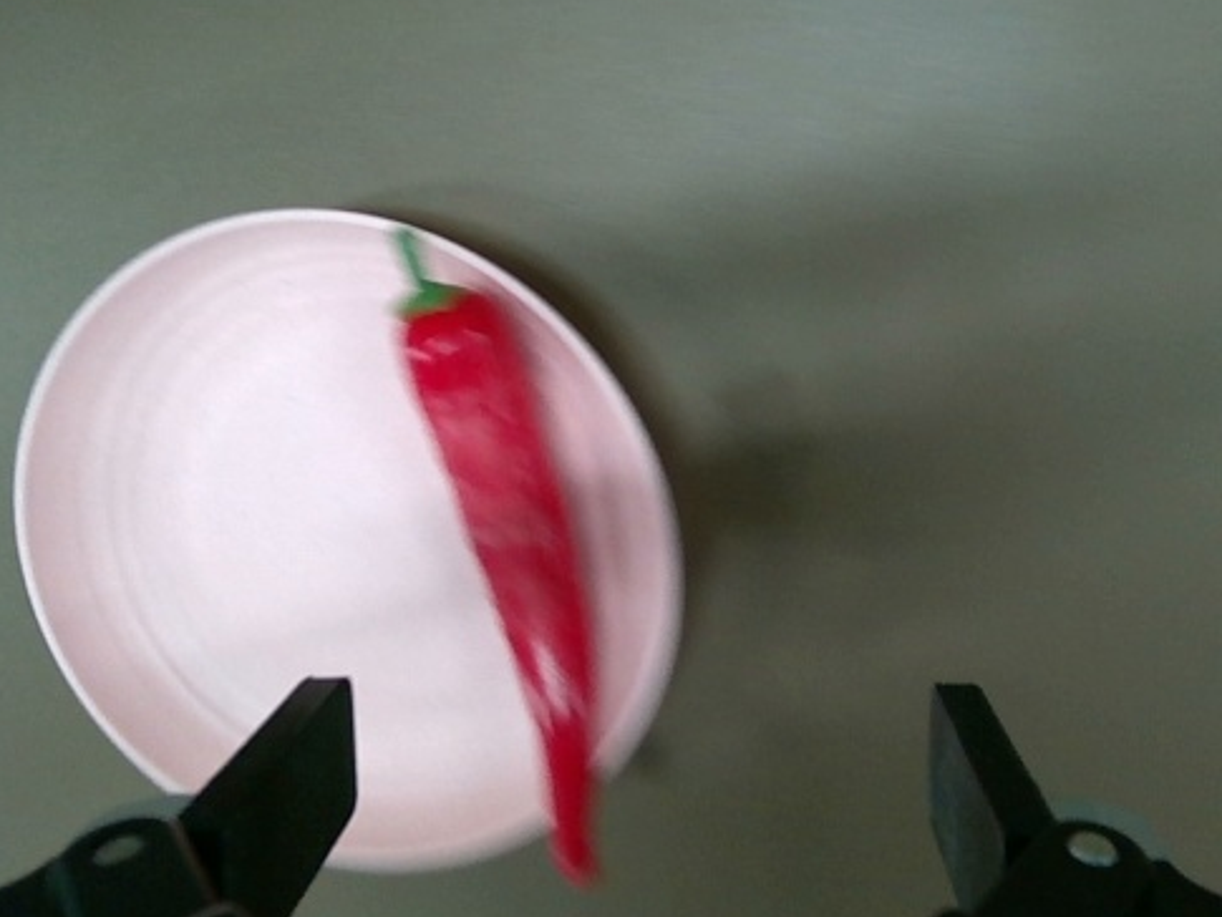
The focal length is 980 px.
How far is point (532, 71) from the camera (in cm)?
26.9
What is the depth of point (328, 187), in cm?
28.2
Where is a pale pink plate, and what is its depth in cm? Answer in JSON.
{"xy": [222, 497], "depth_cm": 29.4}
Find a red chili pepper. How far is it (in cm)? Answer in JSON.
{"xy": [502, 472], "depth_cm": 26.1}
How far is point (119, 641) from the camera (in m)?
0.296
